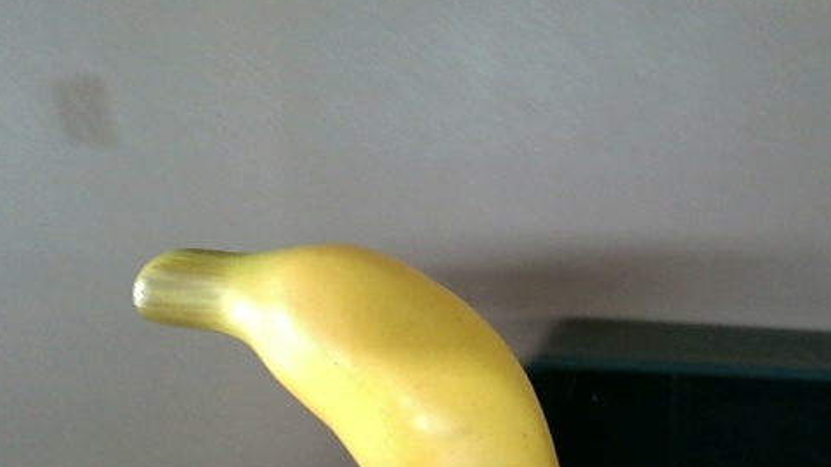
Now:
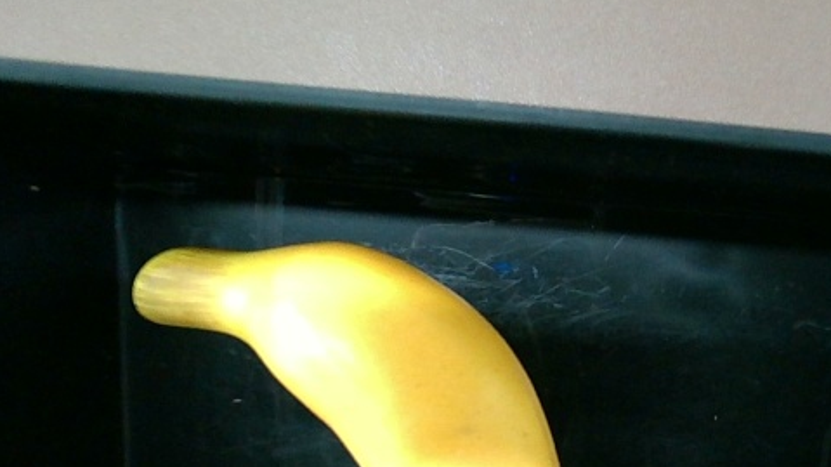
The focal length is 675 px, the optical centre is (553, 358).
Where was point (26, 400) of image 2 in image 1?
out of view
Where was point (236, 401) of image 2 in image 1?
[617, 466]
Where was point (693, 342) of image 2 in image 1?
out of view
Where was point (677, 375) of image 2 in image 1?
out of view
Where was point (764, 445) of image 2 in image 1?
out of view
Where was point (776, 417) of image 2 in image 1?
out of view
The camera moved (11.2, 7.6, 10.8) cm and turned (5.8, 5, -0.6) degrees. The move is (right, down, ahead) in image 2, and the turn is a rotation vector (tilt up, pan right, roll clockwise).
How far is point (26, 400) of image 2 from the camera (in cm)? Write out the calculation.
Match in image 1: out of view, so can't triangulate
Estimated depth ≈ 19.5 cm
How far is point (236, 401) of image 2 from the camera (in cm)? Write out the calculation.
Match in image 1: (617, 466)
Lens distortion: small
Without the rotation = (617, 466) rotated by (-5.8, -5, 0.6) degrees = (557, 537)
Disparity in x = 557 − 236 = 321 px
Pixels from centre = 557 − 553 = 4 px
Depth = (focal length × move right − pixels from centre × move ahead) / disparity = (675 × 11.2 − 4 × 10.8) / 321 = (7560 − 43.2) / 321 = 7516.8 / 321 = 23.4 cm
